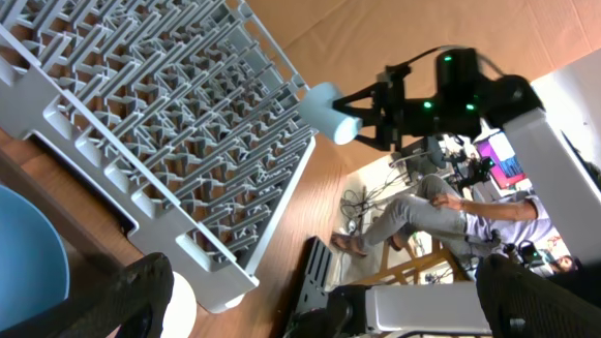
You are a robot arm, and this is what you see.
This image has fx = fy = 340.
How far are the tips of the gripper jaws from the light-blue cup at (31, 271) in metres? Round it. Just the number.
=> 0.35
